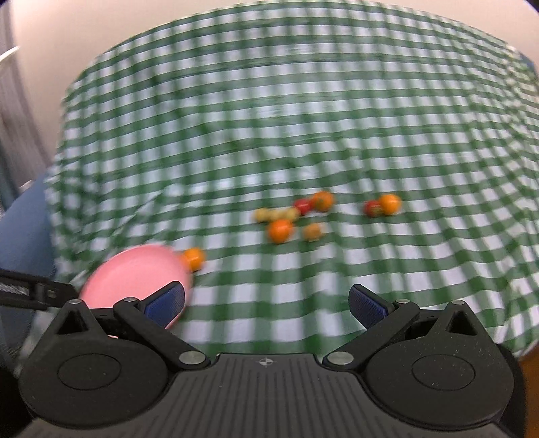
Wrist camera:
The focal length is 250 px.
> To pick up the tomato near (279,230), how wide is it across? No need to be exact. Write numbers in words.
Four centimetres
> Is the green checked cloth farther from the camera than the tomato near (279,230), or is it the other way around?
The green checked cloth
> What's the camera depth reading for the pink plate? No need to be exact. Write numbers in words.
Thirty-eight centimetres
> What's the length of the vector from the pink plate near (139,271) to the green checked cloth near (212,117)? No need to be exact. Write numbers in words.
Thirty-eight centimetres
